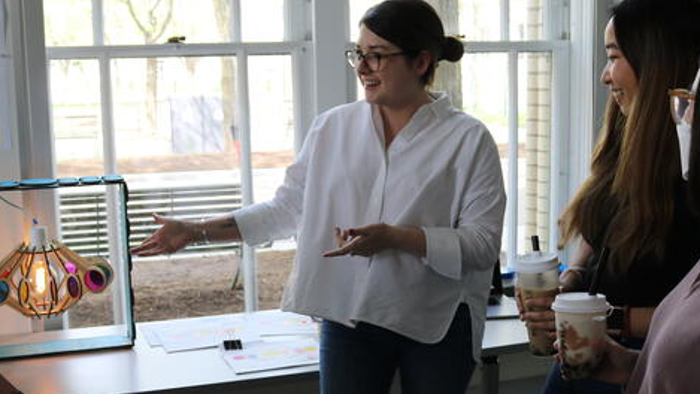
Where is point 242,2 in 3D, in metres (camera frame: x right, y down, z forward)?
(-0.34, -0.62, 2.77)

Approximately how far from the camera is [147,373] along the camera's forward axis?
7.17 ft

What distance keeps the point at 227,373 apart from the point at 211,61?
1.05 meters

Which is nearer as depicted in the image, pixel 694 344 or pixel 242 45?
pixel 694 344

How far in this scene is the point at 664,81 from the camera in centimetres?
158

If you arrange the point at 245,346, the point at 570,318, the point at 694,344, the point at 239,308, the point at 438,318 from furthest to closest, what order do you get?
the point at 239,308, the point at 245,346, the point at 438,318, the point at 570,318, the point at 694,344

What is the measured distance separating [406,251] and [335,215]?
213 millimetres

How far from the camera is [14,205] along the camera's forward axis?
2479mm

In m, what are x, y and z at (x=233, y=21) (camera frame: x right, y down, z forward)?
(-0.37, -0.55, 2.76)

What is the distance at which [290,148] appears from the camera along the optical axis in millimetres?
2886

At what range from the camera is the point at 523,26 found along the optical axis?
3188 millimetres

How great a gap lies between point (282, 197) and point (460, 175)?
477 millimetres

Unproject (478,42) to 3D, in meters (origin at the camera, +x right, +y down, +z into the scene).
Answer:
(0.45, -0.54, 3.10)

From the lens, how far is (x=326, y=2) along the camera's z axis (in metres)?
2.80

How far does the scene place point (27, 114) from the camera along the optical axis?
247 centimetres

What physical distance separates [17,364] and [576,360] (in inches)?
60.1

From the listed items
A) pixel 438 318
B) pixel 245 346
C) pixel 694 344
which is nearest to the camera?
pixel 694 344

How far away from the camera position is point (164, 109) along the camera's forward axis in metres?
2.73

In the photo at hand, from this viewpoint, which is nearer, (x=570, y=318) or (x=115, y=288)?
(x=570, y=318)

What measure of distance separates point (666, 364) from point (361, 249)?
2.78ft

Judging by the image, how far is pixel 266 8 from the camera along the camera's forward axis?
280 centimetres

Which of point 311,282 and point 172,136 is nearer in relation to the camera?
point 311,282

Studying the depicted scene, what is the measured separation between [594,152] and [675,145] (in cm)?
22
